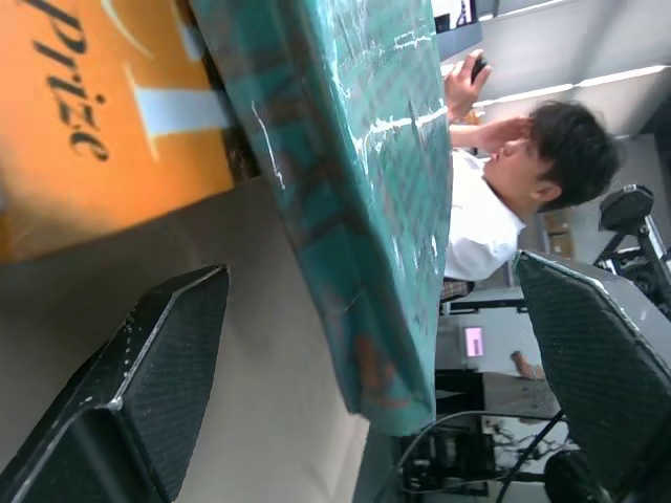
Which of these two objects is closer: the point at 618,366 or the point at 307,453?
the point at 618,366

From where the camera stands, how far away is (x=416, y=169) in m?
0.130

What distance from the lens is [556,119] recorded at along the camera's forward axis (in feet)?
2.792

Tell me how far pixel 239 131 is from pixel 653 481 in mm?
90

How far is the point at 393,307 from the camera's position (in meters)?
0.089

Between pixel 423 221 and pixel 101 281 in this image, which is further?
pixel 423 221

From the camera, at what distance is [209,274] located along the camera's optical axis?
8.7 centimetres

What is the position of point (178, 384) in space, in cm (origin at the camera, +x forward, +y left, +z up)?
(7.1, 2.7, -2.2)

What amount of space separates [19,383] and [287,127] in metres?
0.061

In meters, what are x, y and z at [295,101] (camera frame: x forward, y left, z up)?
(0.073, 0.007, 0.027)

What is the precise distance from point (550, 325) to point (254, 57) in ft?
0.257

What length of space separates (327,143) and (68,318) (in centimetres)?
5.7

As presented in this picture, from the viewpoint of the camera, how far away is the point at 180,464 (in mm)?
71

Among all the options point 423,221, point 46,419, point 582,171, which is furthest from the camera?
point 582,171

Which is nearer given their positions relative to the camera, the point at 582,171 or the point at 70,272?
the point at 70,272

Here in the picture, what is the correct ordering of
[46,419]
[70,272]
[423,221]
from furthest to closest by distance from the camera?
[423,221], [70,272], [46,419]

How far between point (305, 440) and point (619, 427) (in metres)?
0.122

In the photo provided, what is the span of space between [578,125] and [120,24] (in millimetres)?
968

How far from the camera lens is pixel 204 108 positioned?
0.073m

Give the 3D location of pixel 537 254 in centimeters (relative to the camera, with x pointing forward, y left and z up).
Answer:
(9.8, -4.8, 0.0)

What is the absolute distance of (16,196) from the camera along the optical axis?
4.8cm

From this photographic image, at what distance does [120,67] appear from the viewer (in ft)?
0.197

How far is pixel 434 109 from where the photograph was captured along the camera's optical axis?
183 millimetres
